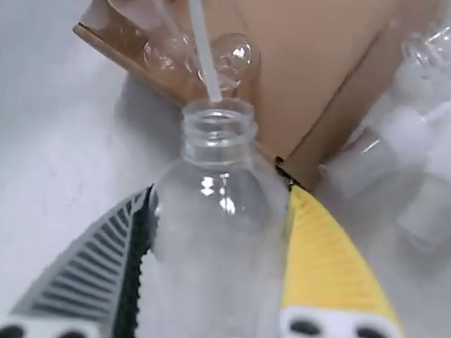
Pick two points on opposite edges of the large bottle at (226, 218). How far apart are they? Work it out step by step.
Actual size ≈ 3.9 cm
Edge pixels: (158, 216), (284, 221)
Apparent size = √((284 - 158)² + (221 - 216)²) = 126 px
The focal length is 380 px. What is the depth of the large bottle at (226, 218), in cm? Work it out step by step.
Depth = focal length · actual size / apparent size = 380 · 3.9 / 126 = 11.8 cm
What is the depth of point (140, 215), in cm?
11.9
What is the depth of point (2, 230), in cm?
29.2
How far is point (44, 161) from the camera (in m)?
0.291
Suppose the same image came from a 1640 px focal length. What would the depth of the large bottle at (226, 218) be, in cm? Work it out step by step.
Depth = focal length · actual size / apparent size = 1640 · 3.9 / 126 = 50.8 cm
